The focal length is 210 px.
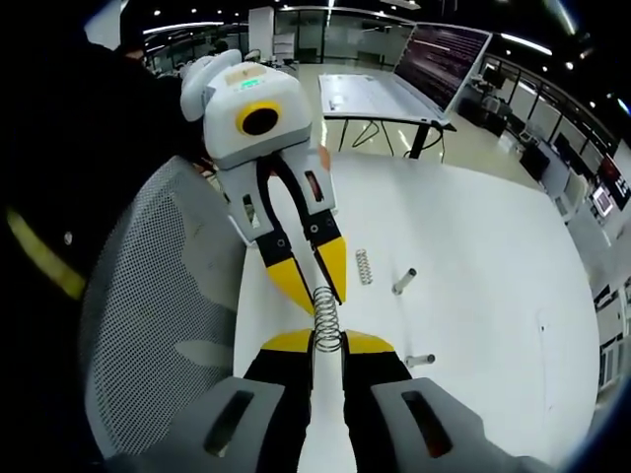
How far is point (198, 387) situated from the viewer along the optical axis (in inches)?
7.10

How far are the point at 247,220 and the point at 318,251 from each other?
5.6cm

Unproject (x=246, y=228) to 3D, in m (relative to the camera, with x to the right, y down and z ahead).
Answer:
(-0.055, -0.008, 0.141)

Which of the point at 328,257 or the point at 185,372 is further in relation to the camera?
the point at 185,372

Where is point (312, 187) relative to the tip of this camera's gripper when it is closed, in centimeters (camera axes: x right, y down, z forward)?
(-1.3, -10.1, 2.9)

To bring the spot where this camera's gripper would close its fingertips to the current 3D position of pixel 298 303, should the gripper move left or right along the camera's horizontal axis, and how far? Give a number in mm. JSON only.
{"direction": "left", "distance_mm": 22}

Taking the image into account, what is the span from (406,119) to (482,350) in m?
0.431

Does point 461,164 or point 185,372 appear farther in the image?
point 461,164

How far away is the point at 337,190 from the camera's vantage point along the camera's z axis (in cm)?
39.6

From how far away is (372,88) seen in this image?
16.60 inches

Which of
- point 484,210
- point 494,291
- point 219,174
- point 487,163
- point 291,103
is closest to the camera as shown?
point 291,103

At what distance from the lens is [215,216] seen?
0.890 ft

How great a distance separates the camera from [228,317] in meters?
0.275

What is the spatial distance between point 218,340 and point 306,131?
0.931 ft

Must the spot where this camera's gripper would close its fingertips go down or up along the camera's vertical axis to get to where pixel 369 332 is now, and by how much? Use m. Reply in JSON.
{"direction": "down", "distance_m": 0.059}

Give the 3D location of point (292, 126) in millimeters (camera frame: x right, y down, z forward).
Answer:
(-21, -76, 125)

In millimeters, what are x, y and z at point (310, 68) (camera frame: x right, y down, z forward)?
(-353, -4412, 4019)

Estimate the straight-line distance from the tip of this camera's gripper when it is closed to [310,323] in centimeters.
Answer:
13.9

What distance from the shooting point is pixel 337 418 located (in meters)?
0.182

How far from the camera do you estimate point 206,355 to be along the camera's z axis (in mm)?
216

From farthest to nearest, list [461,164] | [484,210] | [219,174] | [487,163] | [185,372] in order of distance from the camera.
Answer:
[487,163] → [461,164] → [484,210] → [185,372] → [219,174]

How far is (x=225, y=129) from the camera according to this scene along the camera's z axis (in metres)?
0.100

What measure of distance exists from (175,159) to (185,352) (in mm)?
238

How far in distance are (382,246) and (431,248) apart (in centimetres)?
9.3

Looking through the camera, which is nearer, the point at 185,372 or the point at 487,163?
the point at 185,372

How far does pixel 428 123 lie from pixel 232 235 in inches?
16.45

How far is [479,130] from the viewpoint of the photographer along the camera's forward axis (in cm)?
310.4
